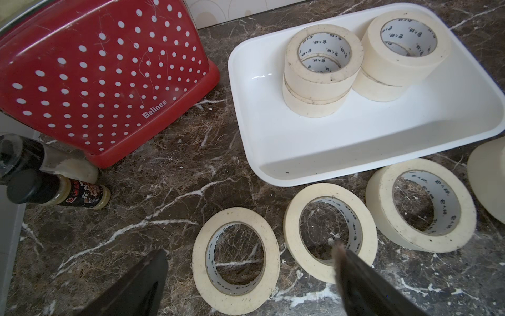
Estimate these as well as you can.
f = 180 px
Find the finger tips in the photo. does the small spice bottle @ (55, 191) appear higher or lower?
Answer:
higher
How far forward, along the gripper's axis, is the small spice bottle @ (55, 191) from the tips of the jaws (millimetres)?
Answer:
about 126 mm
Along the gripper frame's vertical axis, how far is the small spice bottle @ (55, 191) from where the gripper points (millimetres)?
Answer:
down: 53 mm
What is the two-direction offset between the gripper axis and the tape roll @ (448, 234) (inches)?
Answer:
right: 9.6 in, down: 3.5 in
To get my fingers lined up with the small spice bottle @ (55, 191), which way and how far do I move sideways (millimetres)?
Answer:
left: 256 mm
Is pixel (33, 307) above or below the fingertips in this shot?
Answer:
below
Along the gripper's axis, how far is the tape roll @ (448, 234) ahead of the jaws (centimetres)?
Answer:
about 9.3 cm
